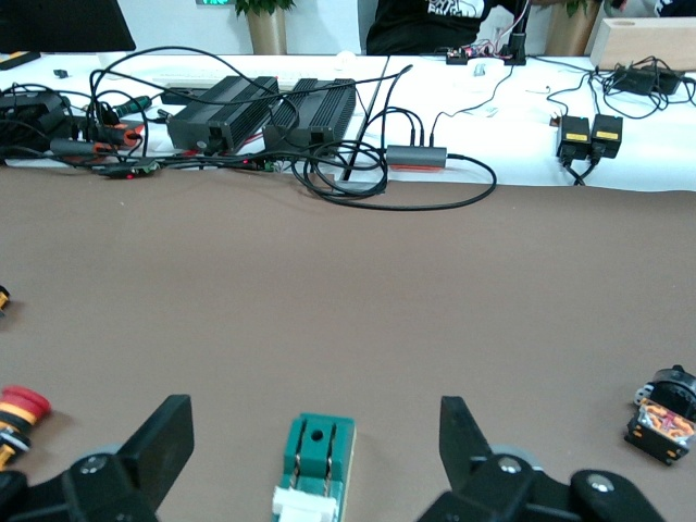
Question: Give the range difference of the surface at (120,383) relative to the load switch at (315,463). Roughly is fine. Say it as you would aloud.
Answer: Four inches.

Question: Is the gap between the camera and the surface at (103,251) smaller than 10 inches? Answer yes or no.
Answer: No.

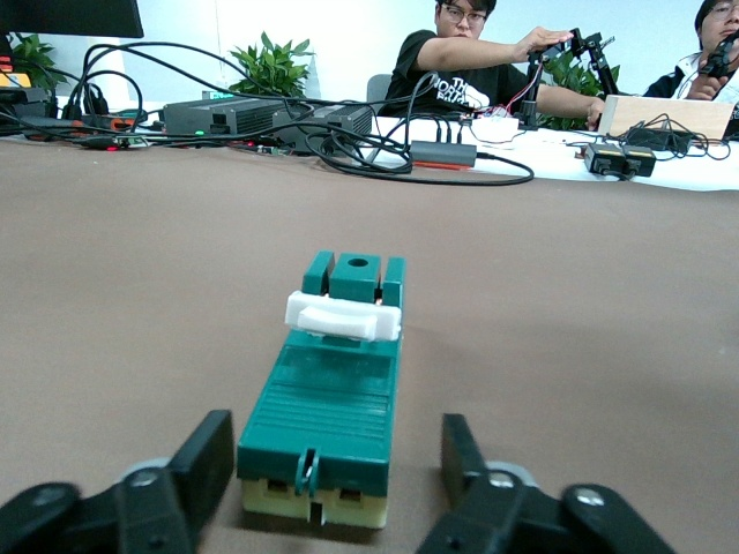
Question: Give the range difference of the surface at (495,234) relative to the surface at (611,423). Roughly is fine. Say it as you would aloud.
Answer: Eight inches.

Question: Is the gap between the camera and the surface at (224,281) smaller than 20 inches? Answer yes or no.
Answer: Yes.

